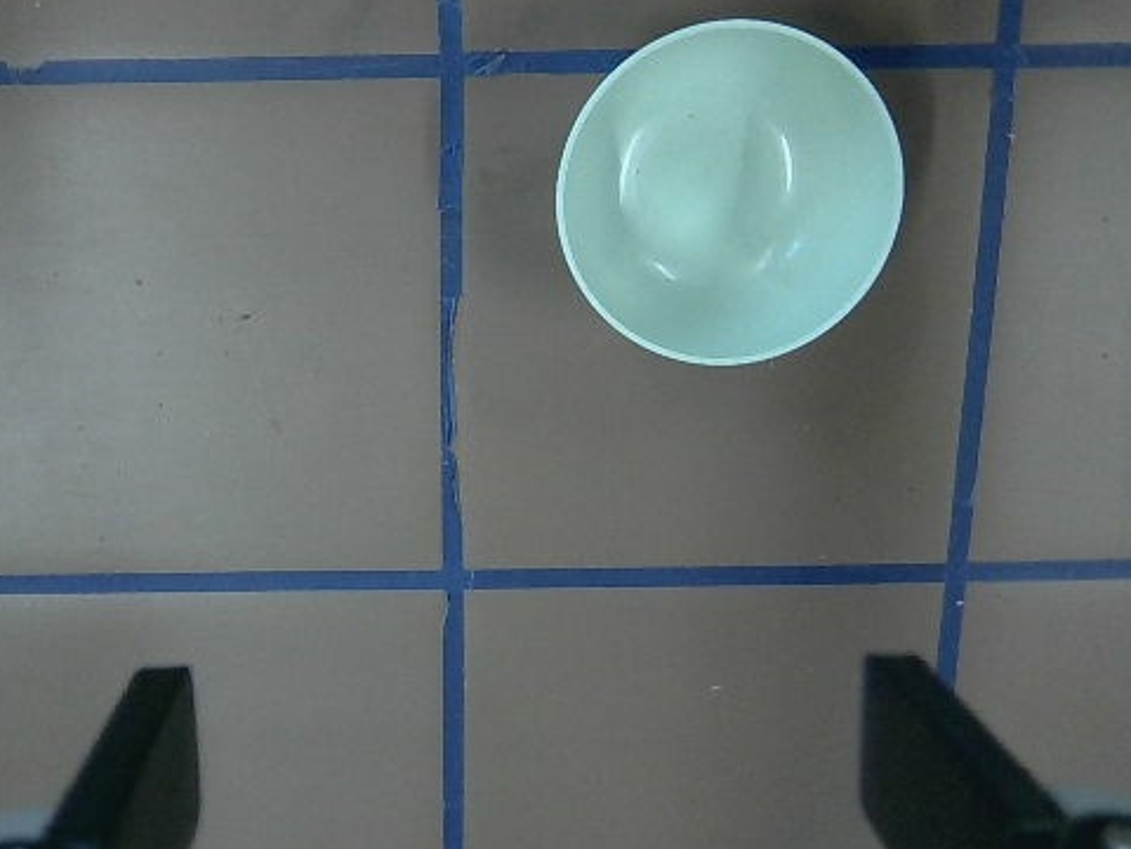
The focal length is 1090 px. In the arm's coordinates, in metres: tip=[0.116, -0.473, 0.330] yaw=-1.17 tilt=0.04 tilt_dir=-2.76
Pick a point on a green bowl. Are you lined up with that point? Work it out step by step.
Green bowl: pixel (731, 166)
Spot straight below the gripper: (474, 313)
Gap right in the picture ≈ 0.113 m
Gap up in the picture ≈ 0.063 m
Picture right, in the arm's axes = (cos(yaw), sin(yaw)) = (cos(-1.17), sin(-1.17)) = (0.390, -0.921)
Picture up, in the arm's axes = (-sin(yaw), cos(yaw)) = (0.921, 0.390)
Move = gap right * picture right + gap up * picture up = 0.113 * (0.390, -0.921) + 0.063 * (0.921, 0.390) = (0.102, -0.080) m
New position = tip + move = (0.116, -0.473) + (0.102, -0.080) = (0.218, -0.553) m
Distance to move = sqrt(0.102^2 + (-0.080)^2) = 0.130 m
Lined up (within 0.02 m)? 0.130 >= 0.02, so no
